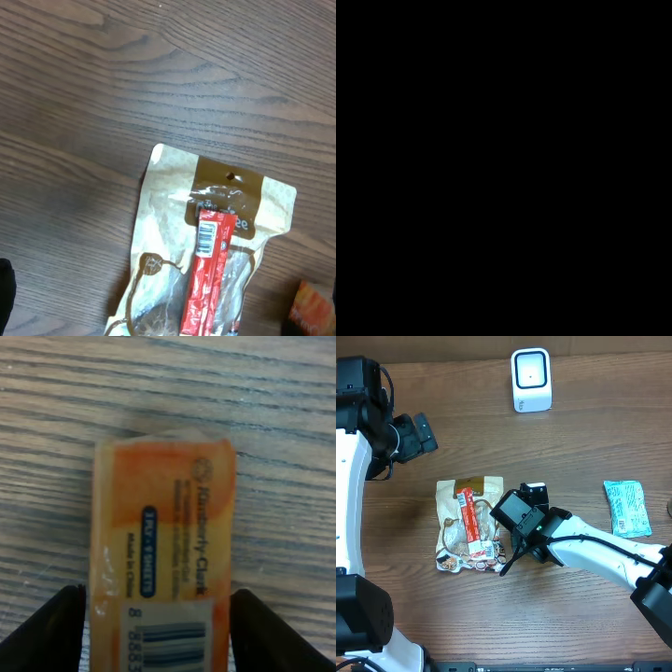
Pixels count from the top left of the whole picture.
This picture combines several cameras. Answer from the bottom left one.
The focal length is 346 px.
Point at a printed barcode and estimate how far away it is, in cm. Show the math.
Location: (174, 644)
Endpoints: (142, 646), (203, 646)
Size in pixels = 203 - 142 = 61 px
Physical size: about 1.3 cm
Distance from the camera = focal length * physical size / size in pixels = 346 * 1.3 / 61 = 7.4 cm
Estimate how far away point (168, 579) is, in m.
0.075
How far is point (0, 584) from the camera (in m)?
0.112
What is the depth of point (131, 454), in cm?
7.6
